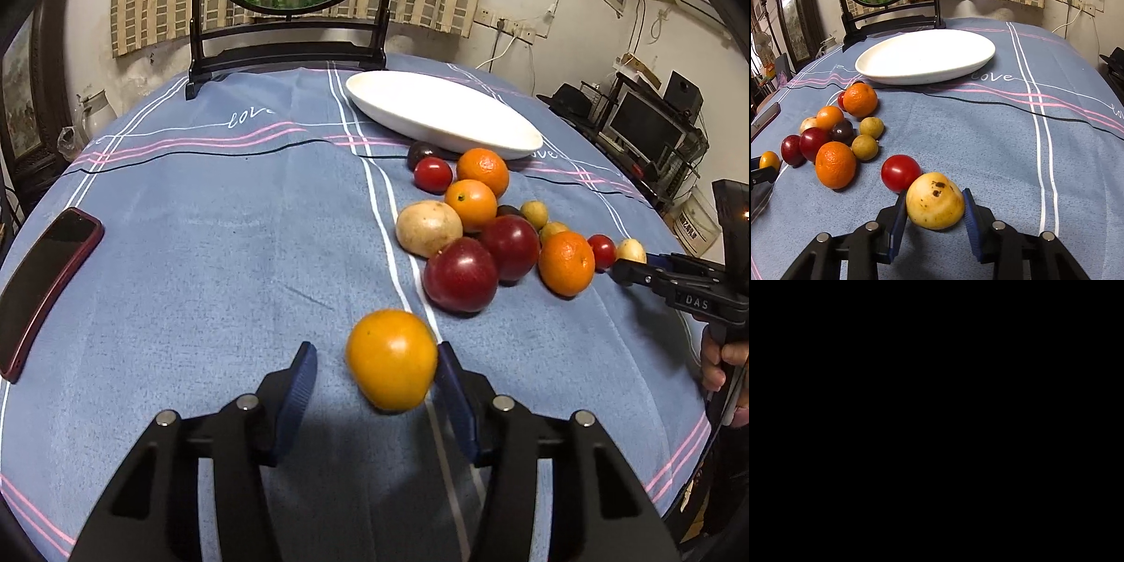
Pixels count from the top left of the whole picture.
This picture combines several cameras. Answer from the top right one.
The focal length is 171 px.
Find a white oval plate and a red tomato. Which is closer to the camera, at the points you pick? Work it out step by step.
White oval plate: at (924, 52), depth ≈ 30.7 cm
Red tomato: at (900, 171), depth ≈ 12.5 cm
Depths: 12.5 < 30.7
Closer to the camera: red tomato
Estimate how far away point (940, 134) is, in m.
0.17
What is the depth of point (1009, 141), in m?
0.15
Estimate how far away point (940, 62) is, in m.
0.27
